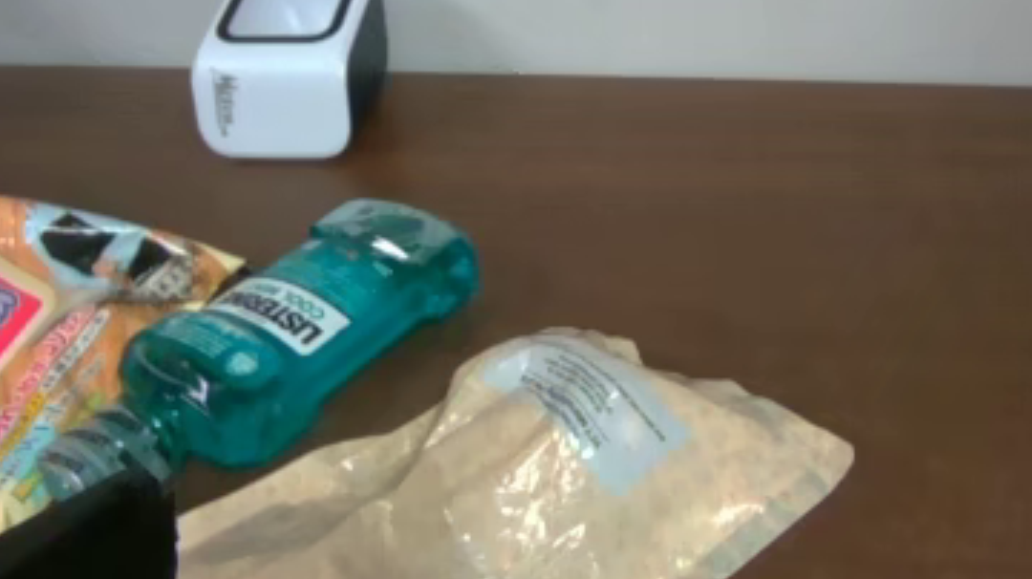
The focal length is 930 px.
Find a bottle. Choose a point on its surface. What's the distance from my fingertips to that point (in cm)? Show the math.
Where the fingertips would meet: at (611, 524), depth ≈ 9.5 cm
Bottle: at (236, 368), depth ≈ 32.3 cm
Ahead = object depth - fingertip depth = 32.3 - 9.5 = 22.8 cm
Right of the fingertips ≈ -13.1 cm
Down from the fingertips ≈ 3.0 cm
Distance = √(ahead² + right² + down²) = √(22.8² + (-13.1)² + 3.0²) = 26.5 cm
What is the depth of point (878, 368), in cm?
37.2
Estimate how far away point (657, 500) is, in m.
0.271
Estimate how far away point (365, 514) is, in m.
0.261
